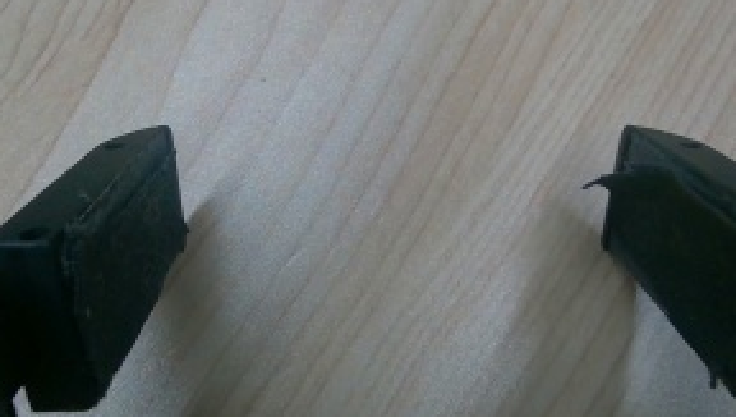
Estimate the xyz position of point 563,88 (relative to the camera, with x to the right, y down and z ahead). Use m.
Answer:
(0.041, -0.025, 0.115)

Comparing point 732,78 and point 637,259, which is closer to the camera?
point 637,259

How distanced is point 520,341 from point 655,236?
2.8 centimetres

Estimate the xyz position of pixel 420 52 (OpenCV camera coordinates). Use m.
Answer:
(0.011, -0.033, 0.117)

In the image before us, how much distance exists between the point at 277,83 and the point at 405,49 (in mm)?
28

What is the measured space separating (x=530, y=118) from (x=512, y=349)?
1.79 inches

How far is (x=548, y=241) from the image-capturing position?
0.335 feet

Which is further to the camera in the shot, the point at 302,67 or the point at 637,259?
the point at 302,67

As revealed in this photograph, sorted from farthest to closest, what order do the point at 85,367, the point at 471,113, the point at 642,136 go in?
the point at 471,113, the point at 642,136, the point at 85,367

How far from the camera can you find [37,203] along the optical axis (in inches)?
2.65

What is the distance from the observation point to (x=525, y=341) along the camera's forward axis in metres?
0.096

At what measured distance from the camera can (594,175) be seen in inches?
4.23

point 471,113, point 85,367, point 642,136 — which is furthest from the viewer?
point 471,113

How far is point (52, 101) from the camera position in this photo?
110 millimetres

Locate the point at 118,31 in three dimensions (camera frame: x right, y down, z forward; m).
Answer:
(-0.054, -0.038, 0.117)

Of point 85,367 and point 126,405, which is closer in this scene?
point 85,367

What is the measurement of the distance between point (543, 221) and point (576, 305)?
1.6 cm

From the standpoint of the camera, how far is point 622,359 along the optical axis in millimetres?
95

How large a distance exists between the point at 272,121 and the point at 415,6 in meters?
0.042

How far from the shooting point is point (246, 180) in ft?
0.344

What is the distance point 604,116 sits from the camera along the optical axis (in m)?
0.112

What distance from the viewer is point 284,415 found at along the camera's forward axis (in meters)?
0.090
